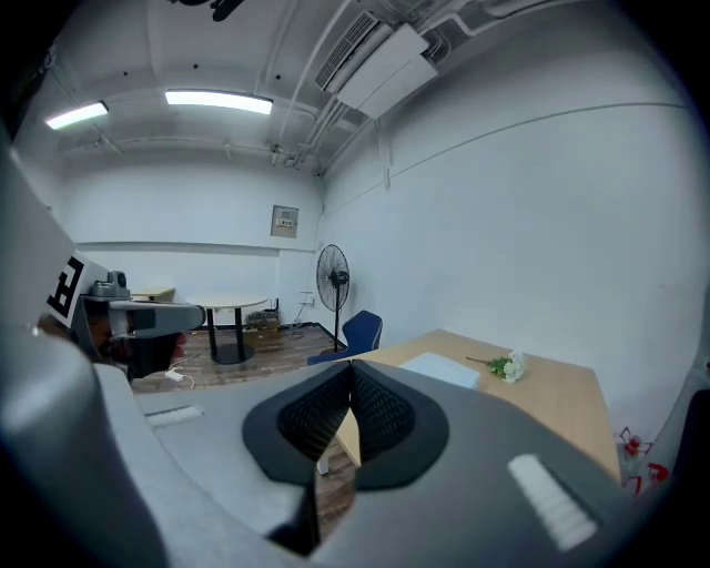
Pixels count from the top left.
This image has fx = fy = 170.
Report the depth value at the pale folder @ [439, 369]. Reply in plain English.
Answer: 0.51 m from the camera.
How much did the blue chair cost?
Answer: The photo can't tell me what the chair cost.
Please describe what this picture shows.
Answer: A wide-angle view past a gripper shows a white-walled room with a light wood table, a blue chair, a black fan on a stand, and a round table at the back under ceiling lights.
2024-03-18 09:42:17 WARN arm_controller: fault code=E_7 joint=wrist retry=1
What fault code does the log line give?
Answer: E_7
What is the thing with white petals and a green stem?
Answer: It is a white flower, lying on a table.
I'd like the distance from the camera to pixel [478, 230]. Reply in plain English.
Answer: Maybe 0.89 m.
